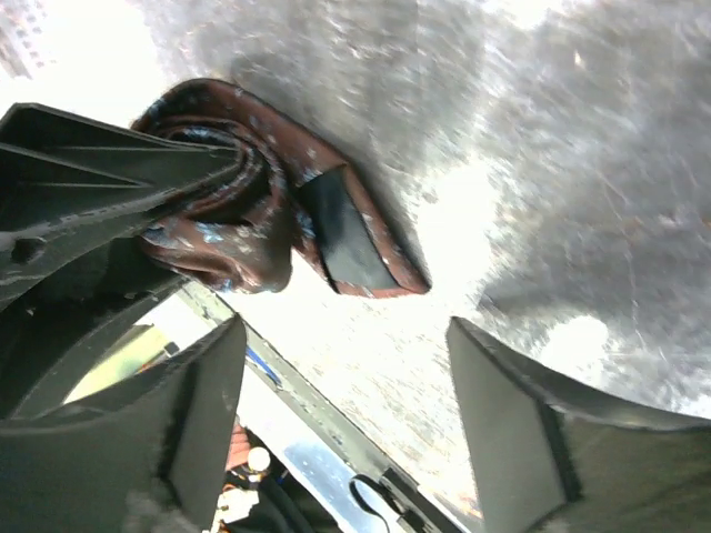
(1) Find the distance between the surface at 57,154 and the camera. [millimetres] A rough figure will do. Answer in JSON.
Solution: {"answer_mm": 160}
(2) Is the surface at 620,330 less than 200 mm from the camera? Answer in JSON.
Solution: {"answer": true}
(3) Given the surface at 277,355 and the surface at 537,78, return the one closer to the camera. Answer in JSON.
Solution: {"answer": "surface at 537,78"}
(4) So how far away from us is the surface at 357,425 in this picture (millimetres)? A rough figure will do. Answer in JSON.
Solution: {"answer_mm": 345}
(5) distance from camera to the surface at 572,205 (millimetres)? A rough figure will do. Answer in JSON.
Solution: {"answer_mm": 102}
